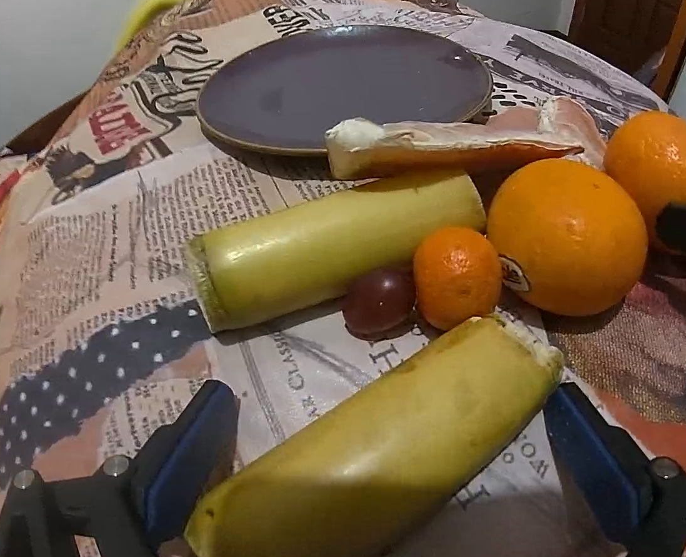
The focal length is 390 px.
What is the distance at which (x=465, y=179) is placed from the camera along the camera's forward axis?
0.444 feet

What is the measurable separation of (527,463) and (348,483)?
0.054 m

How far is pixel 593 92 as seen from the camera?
0.244 m

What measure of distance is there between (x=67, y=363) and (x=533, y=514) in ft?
0.559

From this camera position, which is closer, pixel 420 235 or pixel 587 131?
pixel 420 235

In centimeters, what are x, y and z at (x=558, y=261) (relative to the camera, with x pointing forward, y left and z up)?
(10.5, -6.6, 0.5)

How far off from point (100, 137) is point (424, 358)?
278mm

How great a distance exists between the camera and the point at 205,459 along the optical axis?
0.086 metres

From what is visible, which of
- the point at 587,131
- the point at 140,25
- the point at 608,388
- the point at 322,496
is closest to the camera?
the point at 322,496

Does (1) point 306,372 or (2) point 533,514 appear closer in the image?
(2) point 533,514

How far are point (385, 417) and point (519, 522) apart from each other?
0.166ft

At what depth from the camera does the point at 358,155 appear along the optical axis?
0.400ft

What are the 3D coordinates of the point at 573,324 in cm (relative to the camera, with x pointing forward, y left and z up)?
(12.0, -8.2, -1.7)

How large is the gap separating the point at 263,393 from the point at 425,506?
62 millimetres

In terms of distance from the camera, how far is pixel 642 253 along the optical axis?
0.104 m

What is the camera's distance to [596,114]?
212 mm

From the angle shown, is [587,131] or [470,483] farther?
[587,131]

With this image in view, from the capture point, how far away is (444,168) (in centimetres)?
13.6

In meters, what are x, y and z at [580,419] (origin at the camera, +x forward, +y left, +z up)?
(0.077, -0.057, -0.035)

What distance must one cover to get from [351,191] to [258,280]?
0.147ft

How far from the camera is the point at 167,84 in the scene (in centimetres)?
31.1

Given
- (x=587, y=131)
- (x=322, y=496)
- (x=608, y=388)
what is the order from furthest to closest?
(x=587, y=131), (x=608, y=388), (x=322, y=496)

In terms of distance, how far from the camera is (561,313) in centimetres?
11.5
